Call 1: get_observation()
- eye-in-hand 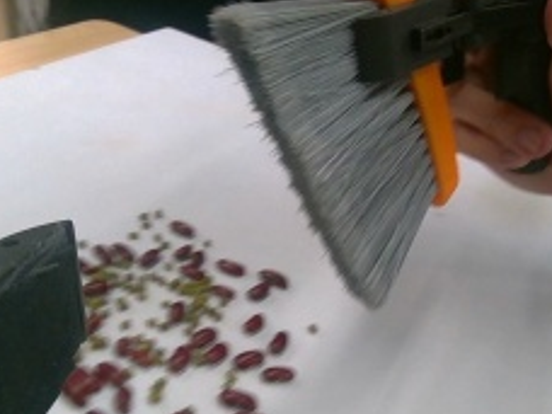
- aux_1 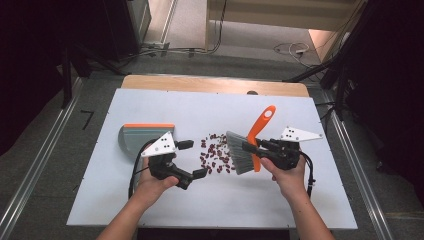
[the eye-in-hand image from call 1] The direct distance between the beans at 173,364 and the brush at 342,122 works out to 14.1 cm.
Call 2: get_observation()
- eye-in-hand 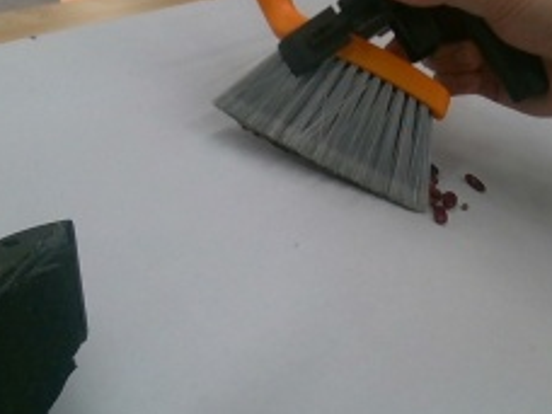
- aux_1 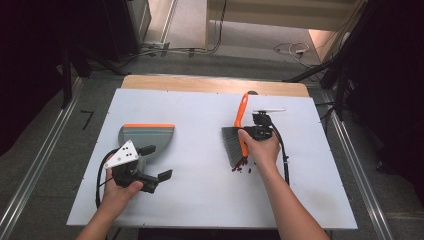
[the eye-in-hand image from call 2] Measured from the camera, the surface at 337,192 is 31.6 cm away.
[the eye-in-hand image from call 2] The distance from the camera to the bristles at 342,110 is 32.0 cm.
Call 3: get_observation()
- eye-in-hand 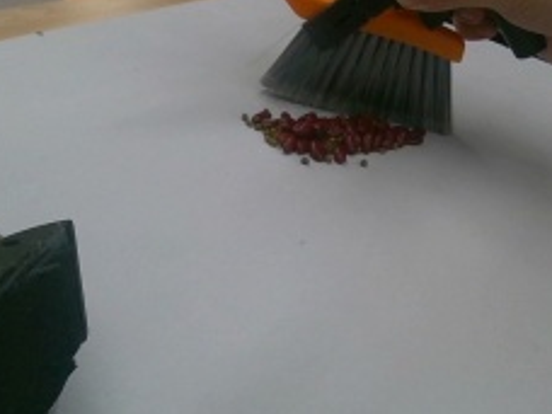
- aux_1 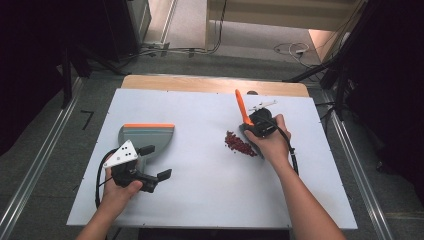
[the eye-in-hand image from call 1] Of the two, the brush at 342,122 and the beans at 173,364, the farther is the beans.
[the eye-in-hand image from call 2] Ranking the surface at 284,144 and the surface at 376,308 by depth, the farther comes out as the surface at 284,144.
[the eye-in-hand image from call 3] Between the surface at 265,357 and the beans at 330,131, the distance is 19.3 cm.
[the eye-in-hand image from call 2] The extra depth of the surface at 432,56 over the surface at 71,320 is 24.3 cm.
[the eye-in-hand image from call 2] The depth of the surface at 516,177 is 36.3 cm.
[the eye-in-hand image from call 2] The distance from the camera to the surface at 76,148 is 31.1 cm.
